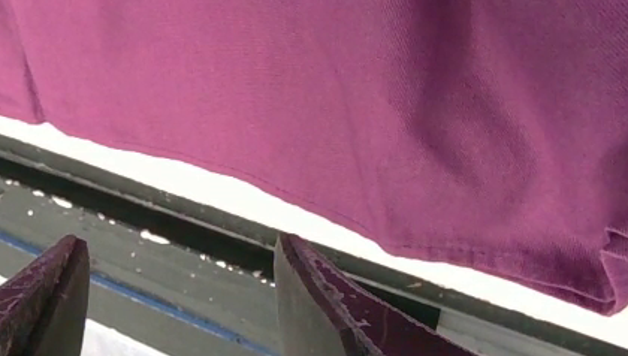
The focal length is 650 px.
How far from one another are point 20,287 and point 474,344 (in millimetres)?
228

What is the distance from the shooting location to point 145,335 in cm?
40.7

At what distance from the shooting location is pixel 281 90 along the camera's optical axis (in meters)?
0.229

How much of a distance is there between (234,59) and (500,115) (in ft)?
0.294

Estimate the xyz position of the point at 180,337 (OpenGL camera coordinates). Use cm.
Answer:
(-8.2, -9.7, -38.7)

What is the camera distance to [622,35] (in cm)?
17.2

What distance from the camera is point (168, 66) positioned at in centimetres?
24.3

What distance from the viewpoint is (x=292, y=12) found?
0.674 feet

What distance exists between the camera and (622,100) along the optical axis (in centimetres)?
18.3

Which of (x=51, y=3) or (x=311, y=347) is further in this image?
(x=51, y=3)

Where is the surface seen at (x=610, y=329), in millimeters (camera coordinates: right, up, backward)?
(101, -53, -248)

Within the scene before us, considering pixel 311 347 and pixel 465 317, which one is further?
pixel 465 317

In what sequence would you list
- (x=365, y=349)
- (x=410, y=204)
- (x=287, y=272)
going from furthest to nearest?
(x=410, y=204) → (x=287, y=272) → (x=365, y=349)

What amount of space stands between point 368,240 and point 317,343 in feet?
0.552

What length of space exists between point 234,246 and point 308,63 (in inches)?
5.07

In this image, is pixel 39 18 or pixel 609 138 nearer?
pixel 609 138

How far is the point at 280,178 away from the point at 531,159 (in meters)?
0.093

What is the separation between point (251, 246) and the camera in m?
0.311

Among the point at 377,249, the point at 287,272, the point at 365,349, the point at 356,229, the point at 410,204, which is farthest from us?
the point at 377,249

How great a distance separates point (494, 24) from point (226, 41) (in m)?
0.088

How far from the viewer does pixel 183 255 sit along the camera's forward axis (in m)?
0.332

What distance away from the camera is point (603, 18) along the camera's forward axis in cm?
17.1

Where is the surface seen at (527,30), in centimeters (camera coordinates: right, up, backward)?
(5.5, 3.9, -18.1)
